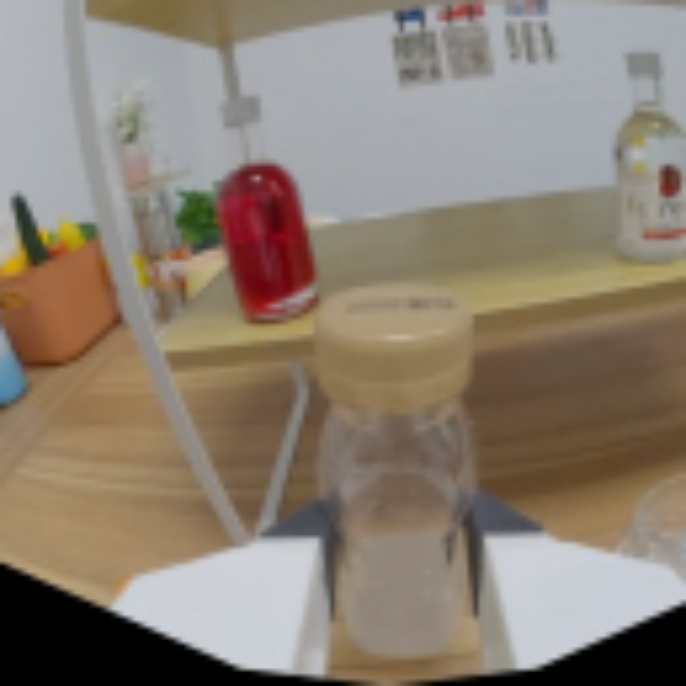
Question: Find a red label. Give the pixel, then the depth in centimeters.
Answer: (651, 172), 15.8cm

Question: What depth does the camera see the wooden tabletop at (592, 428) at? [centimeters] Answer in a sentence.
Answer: The wooden tabletop at (592, 428) sits 31.5cm from the camera.

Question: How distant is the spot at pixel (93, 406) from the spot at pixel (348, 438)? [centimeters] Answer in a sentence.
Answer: The estimated distance from the spot at pixel (93, 406) to the spot at pixel (348, 438) is 49.6cm.

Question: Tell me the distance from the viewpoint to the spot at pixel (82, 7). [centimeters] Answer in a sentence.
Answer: Seen from the camera, the spot at pixel (82, 7) lies at a depth of 12.7cm.

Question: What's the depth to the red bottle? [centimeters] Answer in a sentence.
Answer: The photo places the red bottle at a depth of 19.0cm.

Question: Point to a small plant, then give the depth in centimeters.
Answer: (199, 220), 131.5cm

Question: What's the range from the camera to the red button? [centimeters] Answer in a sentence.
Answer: I can't answer that: there isn't a red button in the photo.

